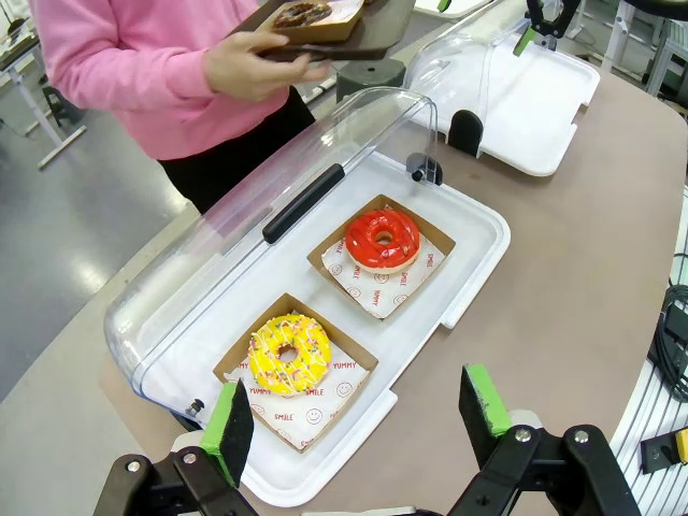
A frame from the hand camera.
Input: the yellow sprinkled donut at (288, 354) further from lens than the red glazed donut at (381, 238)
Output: No.
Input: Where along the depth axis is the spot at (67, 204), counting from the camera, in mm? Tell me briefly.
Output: The spot at (67, 204) sits 2007 mm from the camera.
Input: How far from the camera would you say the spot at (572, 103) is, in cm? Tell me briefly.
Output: Along the camera's viewing axis, the spot at (572, 103) is 63.8 cm out.
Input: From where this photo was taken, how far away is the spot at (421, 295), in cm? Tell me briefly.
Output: The camera sees the spot at (421, 295) at a depth of 47.4 cm.
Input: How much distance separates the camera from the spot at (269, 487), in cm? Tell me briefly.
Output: Measured from the camera, the spot at (269, 487) is 36.0 cm away.
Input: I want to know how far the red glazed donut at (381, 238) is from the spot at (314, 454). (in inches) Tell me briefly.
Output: From the red glazed donut at (381, 238) to the spot at (314, 454) it is 10.9 in.
